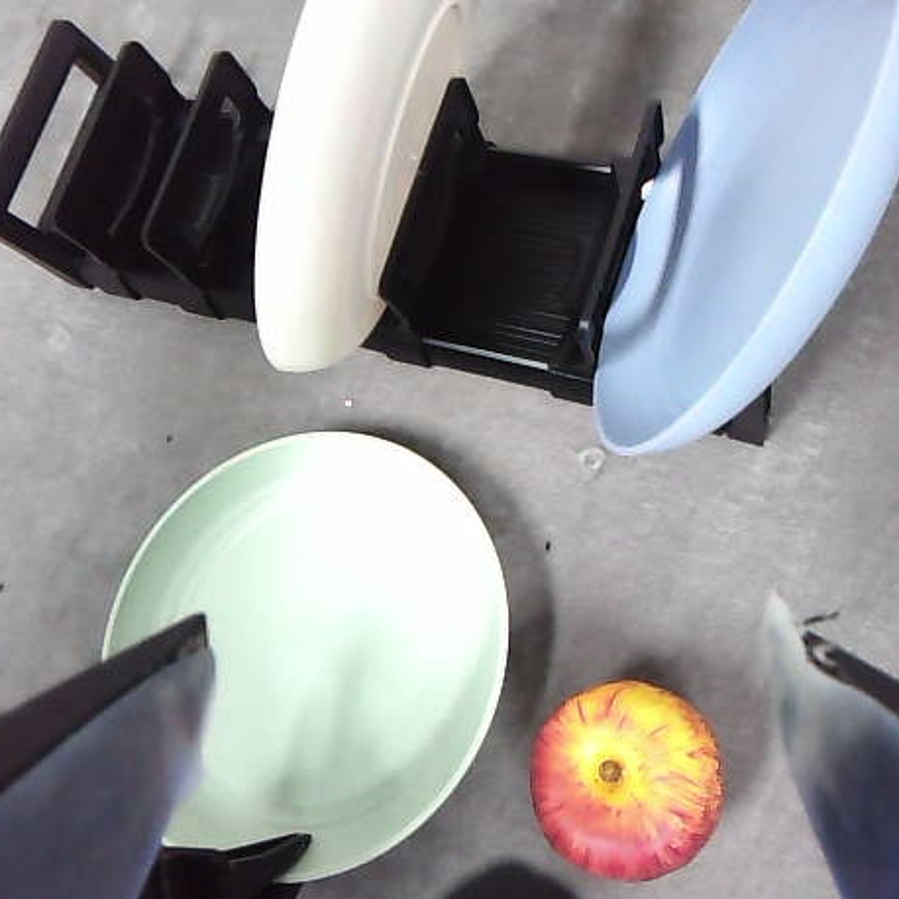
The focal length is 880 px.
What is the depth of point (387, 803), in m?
0.385
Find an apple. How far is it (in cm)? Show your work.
Pixel: (627, 780)
Endpoints: (530, 781), (723, 781)
Size in the image = 723 - 530 = 193 px
True size ≈ 6.8 cm
Depth = focal length × true size / size in the image = 880 × 6.8 / 193 = 31.0 cm
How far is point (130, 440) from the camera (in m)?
0.481
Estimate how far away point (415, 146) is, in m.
0.336
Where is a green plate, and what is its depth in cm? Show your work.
Pixel: (338, 568)
Endpoints: (249, 449), (382, 852)
Size in the image = √((382 - 249)² + (852 - 449)²) = 424 px
True size ≈ 19.2 cm
Depth = focal length × true size / size in the image = 880 × 19.2 / 424 = 39.8 cm
